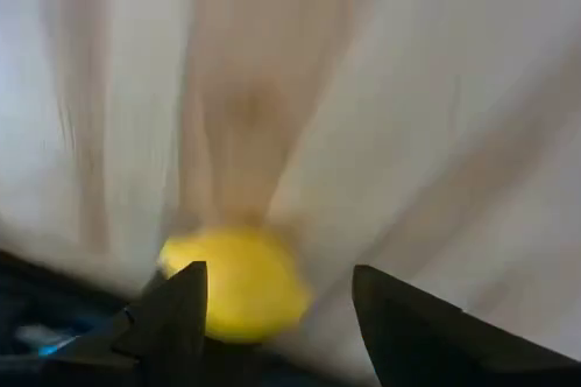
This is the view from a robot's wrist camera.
Would the yellow fruit seen at <234, 286> remain out ahead of the end effector after it moves 6 cm forward?
[A] No
[B] Yes
[A]
Before approaching the yellow fruit seen at <234, 286>, how far must I move horizontally and vertically to be lined up?
[A] left by 1.5 cm, down by 2.0 cm
[B] left by 1.5 cm, up by 2.0 cm
[A]
